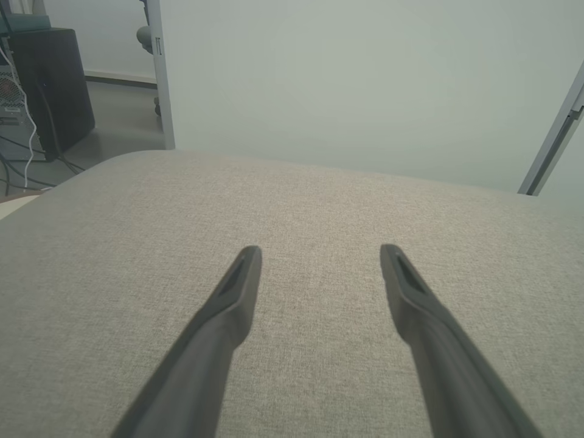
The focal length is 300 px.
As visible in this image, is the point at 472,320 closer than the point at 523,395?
No

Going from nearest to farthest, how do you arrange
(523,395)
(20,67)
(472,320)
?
(523,395) < (472,320) < (20,67)

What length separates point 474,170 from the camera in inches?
30.05

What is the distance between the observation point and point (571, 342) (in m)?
0.210

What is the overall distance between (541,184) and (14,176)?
1726 mm

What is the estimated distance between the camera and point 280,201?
36.6cm

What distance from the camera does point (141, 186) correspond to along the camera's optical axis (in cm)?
39.2

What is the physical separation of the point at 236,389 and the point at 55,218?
27.3 cm

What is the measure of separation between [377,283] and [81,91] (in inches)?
65.63

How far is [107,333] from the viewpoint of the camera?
21.3 centimetres

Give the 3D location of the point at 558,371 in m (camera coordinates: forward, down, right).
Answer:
(0.191, 0.115, 0.200)

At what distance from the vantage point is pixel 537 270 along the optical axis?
279mm

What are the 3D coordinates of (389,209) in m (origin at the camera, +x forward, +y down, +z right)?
(0.368, -0.012, 0.123)

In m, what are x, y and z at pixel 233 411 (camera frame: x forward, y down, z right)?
(0.176, 0.116, -0.035)

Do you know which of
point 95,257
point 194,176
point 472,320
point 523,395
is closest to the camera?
point 523,395

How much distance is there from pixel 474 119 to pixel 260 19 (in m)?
0.546

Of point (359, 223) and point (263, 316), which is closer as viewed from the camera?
point (263, 316)

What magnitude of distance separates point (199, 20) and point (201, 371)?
77.1 cm

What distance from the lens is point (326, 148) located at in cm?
78.0

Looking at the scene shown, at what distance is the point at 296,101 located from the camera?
0.726 metres

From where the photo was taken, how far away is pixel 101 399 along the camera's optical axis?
0.180 metres

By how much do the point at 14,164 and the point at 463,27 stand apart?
1.469 meters

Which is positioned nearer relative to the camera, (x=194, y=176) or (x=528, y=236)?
(x=528, y=236)
